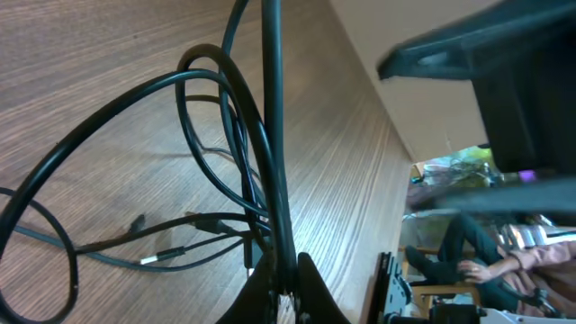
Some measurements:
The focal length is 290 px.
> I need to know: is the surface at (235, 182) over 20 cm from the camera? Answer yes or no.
yes
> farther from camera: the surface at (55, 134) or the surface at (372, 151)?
It's the surface at (372, 151).
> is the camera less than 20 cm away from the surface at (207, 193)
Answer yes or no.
no
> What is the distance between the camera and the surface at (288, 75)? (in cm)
48.4 cm.
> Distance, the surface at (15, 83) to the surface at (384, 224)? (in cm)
It's about 59.9 cm.
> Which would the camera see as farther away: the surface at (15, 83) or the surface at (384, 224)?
the surface at (384, 224)
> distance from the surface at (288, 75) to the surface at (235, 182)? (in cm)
Roughly 22.7 cm in a straight line.
